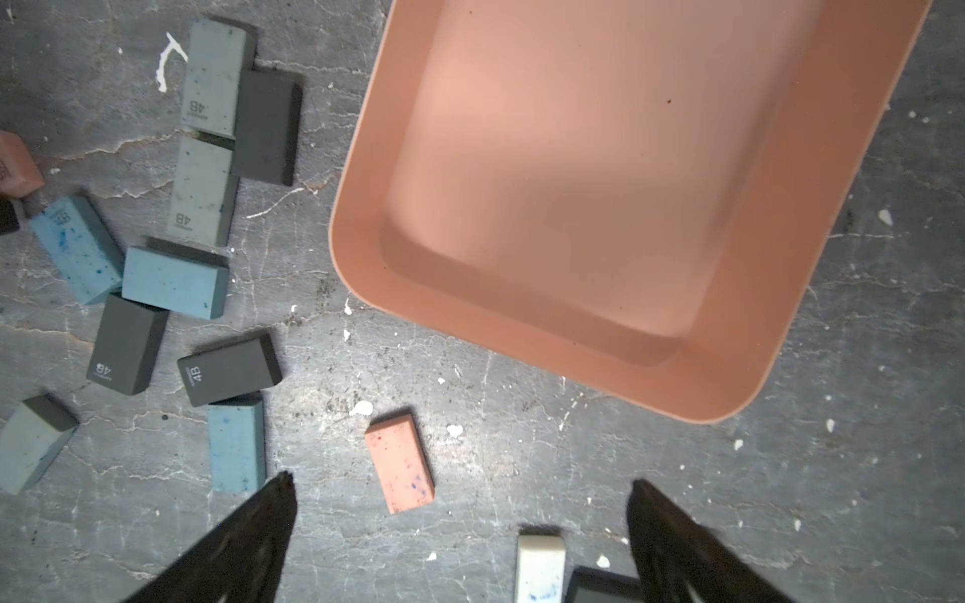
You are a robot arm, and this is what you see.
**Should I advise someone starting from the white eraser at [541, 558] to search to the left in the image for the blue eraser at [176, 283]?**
yes

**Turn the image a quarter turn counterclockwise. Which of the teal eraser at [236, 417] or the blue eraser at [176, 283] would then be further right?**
the teal eraser

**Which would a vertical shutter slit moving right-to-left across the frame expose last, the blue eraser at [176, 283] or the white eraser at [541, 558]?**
the blue eraser

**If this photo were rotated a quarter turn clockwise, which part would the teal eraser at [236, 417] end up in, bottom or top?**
top

